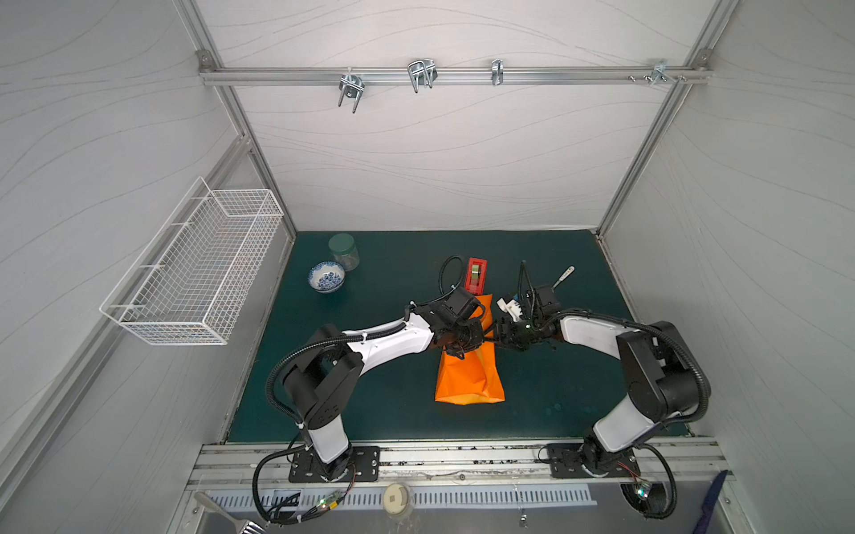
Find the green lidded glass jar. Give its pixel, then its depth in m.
(343, 246), 1.055 m
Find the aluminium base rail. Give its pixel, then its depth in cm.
(700, 459), 77.8 cm
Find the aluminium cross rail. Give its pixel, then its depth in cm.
(212, 74), 79.1 cm
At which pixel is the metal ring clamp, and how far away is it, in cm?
(497, 75), 80.5 cm
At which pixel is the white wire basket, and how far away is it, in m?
(191, 282), 0.700 m
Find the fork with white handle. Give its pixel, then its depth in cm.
(571, 269), 112.6 cm
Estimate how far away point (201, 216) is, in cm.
74.4
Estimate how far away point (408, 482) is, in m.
0.743
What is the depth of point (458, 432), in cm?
79.6
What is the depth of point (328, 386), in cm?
45.9
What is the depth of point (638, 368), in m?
0.483
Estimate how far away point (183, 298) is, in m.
0.673
